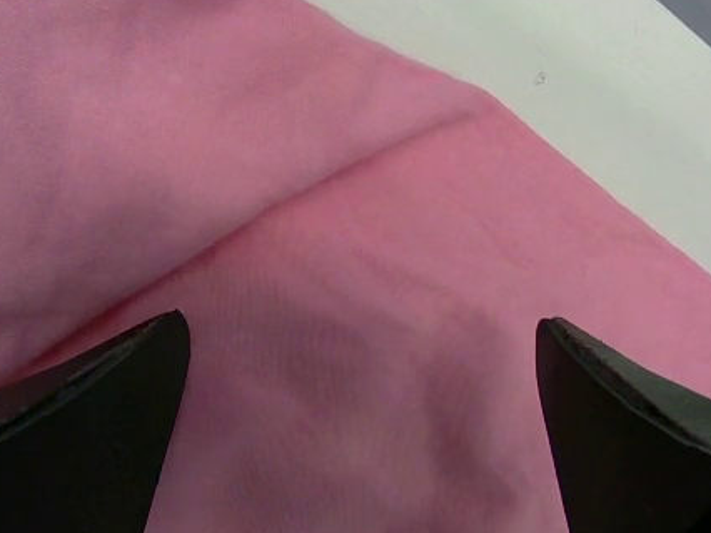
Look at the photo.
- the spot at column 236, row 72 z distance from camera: 158 mm.
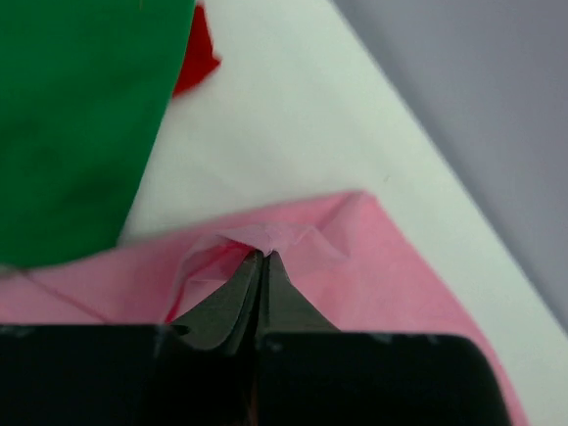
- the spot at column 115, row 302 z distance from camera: 145 mm.
